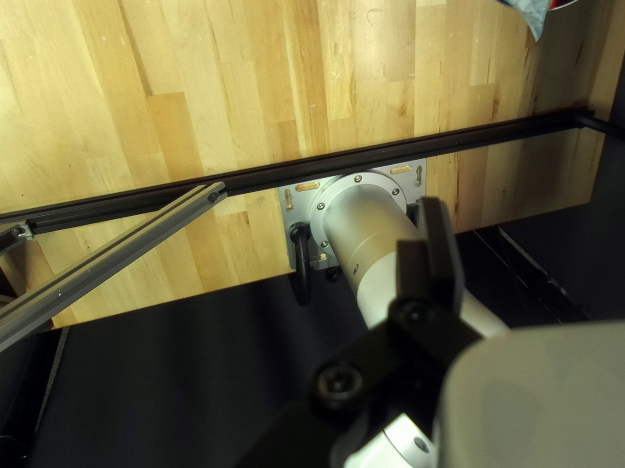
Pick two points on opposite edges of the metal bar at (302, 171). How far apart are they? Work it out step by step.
Actual span ~ 64.6 cm
Edge pixels: (28, 222), (579, 120)
Apparent span = sqrt((579 - 28)**2 + (222 - 120)**2) = 560 px
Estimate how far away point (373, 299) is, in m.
0.446
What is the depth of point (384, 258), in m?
0.445
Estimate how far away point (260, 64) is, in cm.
49.1
